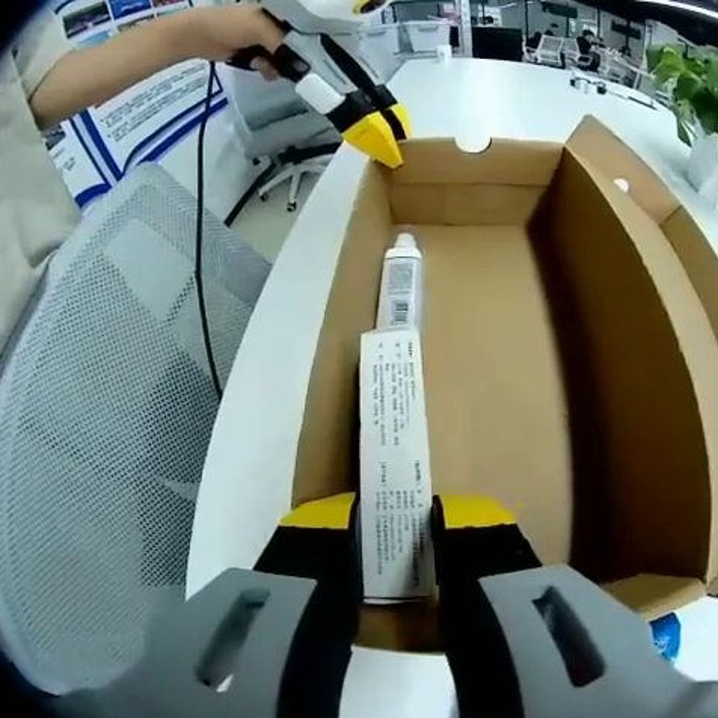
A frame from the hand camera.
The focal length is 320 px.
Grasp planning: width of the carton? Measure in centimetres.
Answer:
2.6 centimeters
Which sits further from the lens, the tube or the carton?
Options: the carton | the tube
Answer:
the tube
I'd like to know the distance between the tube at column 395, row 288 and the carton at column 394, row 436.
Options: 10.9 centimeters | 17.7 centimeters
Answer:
10.9 centimeters
